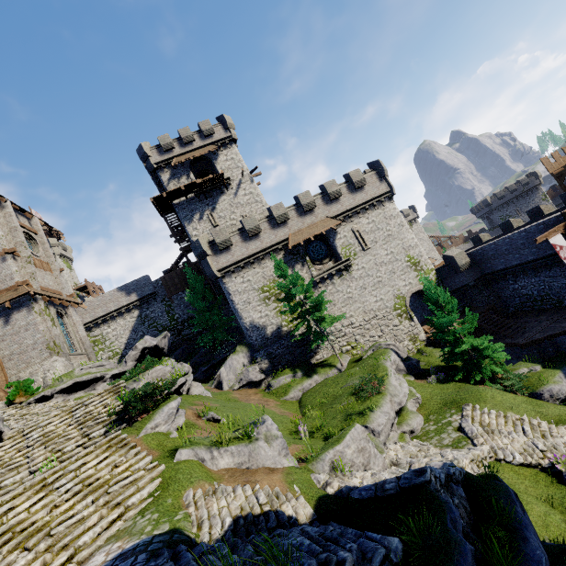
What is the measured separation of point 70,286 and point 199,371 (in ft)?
144

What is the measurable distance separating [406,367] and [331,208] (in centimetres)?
1629

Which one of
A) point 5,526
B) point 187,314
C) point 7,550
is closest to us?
point 7,550

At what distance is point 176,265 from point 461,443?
37.7 m

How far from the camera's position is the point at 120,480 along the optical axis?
8.38 meters

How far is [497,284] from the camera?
1114 inches

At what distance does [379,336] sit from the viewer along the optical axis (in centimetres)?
2705

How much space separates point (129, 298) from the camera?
124ft

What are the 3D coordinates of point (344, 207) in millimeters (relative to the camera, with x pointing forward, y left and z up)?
(29432, -6120, 7638)

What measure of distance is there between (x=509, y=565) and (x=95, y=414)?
14.2m

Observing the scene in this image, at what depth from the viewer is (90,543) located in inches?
268

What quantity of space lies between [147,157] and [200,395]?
2774cm

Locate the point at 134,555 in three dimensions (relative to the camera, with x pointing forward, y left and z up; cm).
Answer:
(549, 276, -505)

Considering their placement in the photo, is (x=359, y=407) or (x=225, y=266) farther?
(x=225, y=266)

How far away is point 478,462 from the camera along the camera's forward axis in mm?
11251

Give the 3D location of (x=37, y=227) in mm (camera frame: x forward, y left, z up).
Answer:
(27128, 22593, 5138)

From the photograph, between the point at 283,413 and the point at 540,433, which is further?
the point at 283,413

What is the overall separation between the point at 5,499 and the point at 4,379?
1700 centimetres

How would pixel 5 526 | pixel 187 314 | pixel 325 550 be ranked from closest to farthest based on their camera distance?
pixel 325 550, pixel 5 526, pixel 187 314

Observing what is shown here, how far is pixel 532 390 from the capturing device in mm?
16412

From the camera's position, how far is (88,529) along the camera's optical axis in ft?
23.4

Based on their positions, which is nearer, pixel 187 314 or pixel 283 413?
pixel 283 413

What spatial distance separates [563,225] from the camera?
19918 mm
